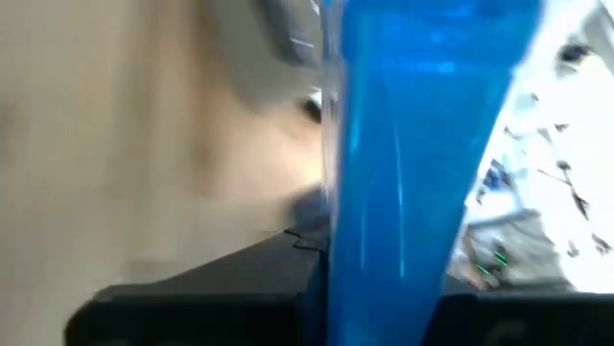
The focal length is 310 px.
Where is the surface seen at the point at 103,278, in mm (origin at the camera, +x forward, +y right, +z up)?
(165, -111, -56)

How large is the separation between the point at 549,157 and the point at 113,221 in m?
3.451

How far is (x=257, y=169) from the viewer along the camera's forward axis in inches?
12.49

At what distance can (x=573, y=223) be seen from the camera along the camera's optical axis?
8.242ft

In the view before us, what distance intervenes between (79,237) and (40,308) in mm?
35

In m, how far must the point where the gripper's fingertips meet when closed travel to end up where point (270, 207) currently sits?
0.216

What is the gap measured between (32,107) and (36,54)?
0.032 meters

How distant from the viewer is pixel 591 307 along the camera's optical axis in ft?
0.113

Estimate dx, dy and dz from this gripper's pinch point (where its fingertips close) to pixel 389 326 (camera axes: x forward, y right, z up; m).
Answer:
(-0.045, 0.006, -0.013)

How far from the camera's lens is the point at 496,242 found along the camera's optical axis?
2.600 m

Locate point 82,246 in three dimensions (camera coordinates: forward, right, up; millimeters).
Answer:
(161, -119, -38)

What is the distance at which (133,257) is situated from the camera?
183mm

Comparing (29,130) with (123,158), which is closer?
(29,130)

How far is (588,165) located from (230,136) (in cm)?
342.3

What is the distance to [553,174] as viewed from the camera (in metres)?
2.703

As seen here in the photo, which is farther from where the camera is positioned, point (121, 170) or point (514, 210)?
point (514, 210)

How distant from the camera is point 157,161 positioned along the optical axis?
21.5 centimetres

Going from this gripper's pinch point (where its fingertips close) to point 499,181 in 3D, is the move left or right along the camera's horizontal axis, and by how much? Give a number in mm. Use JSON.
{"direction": "right", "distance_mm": 1700}

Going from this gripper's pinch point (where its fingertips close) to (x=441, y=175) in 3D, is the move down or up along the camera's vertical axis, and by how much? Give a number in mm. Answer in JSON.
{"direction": "up", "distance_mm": 18}

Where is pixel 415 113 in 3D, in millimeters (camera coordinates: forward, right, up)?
(48, 16, 9)

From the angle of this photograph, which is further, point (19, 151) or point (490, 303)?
point (19, 151)

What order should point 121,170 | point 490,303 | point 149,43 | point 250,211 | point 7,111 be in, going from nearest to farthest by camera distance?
point 490,303
point 7,111
point 121,170
point 149,43
point 250,211

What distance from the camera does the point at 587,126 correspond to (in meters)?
2.760

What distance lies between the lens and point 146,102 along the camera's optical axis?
0.220 meters

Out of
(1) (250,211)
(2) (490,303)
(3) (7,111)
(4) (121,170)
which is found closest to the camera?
(2) (490,303)

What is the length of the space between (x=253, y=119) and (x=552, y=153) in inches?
130.63

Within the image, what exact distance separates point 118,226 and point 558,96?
374.7 centimetres
